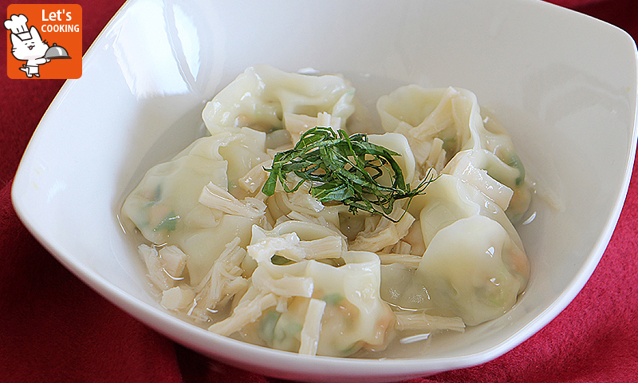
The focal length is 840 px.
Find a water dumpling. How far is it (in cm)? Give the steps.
Pixel: (474, 270)
Endpoints: (432, 238), (515, 300)
Apparent size = √((515 − 432)² + (300 − 238)²) = 104 px
True size ≈ 3.2 cm
Depth = focal length × true size / apparent size = 840 × 3.2 / 104 = 25.8 cm
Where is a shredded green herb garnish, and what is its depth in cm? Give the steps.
Pixel: (343, 171)
Endpoints: (274, 156), (424, 188)
Apparent size = √((424 − 274)² + (188 − 156)²) = 153 px
True size ≈ 5.1 cm
Depth = focal length × true size / apparent size = 840 × 5.1 / 153 = 28.0 cm
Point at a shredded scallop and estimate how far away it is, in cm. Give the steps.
Pixel: (245, 314)
Endpoints: (212, 332), (275, 296)
Apparent size = √((275 − 212)² + (332 − 296)²) = 73 px
True size ≈ 2.1 cm
Depth = focal length × true size / apparent size = 840 × 2.1 / 73 = 24.2 cm
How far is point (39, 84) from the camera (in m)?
0.35
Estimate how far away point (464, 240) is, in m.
0.26
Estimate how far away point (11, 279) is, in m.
0.29
